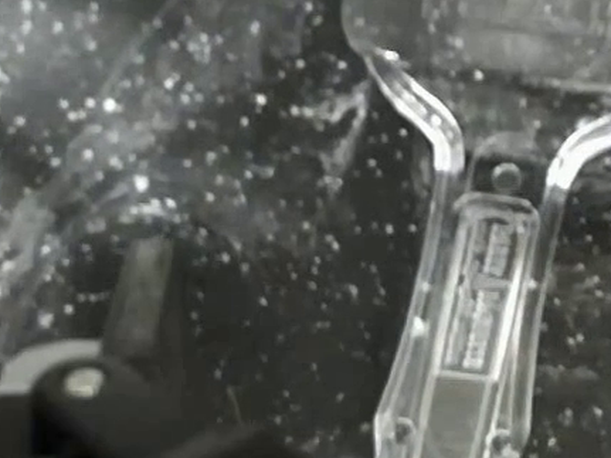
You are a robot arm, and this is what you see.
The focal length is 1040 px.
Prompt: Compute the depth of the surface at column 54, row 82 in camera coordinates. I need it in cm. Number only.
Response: 15.8

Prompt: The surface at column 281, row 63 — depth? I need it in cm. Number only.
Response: 16.1

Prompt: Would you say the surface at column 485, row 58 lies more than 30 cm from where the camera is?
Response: no

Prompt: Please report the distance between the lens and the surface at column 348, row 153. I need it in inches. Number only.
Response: 6.6

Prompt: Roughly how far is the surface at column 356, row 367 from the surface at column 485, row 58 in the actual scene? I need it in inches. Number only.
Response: 2.2

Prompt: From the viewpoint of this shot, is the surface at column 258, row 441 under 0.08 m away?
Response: no

